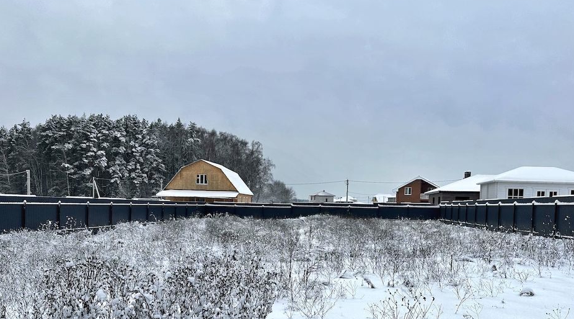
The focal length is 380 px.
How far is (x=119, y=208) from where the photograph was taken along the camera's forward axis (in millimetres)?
21667

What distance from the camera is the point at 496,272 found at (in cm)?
745

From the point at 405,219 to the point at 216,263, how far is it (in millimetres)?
25683

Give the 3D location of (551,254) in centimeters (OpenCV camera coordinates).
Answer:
(645, 232, 895)

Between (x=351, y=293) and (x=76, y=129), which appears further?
(x=76, y=129)

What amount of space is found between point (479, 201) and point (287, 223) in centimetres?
1236

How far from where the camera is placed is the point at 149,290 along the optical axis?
3360 mm

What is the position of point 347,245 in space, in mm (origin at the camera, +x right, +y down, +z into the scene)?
(1824, 2579, 11280)

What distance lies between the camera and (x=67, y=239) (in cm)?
1219

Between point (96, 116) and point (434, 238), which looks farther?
point (96, 116)

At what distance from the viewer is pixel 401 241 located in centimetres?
1196

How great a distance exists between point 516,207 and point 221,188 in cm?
2971

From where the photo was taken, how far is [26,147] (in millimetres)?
53476

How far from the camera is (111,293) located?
413 centimetres

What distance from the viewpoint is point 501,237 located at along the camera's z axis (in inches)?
494

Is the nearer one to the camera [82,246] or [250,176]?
[82,246]

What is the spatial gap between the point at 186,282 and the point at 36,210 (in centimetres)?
1560

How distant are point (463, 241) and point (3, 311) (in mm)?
12439

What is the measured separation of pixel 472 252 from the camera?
32.4ft

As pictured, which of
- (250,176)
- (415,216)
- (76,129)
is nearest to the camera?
(415,216)

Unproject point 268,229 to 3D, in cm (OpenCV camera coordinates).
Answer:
(-76, 299, 1608)

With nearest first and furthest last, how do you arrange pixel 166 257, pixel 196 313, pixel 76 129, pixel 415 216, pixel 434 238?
pixel 196 313 → pixel 166 257 → pixel 434 238 → pixel 415 216 → pixel 76 129

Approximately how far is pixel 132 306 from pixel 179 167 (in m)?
54.2
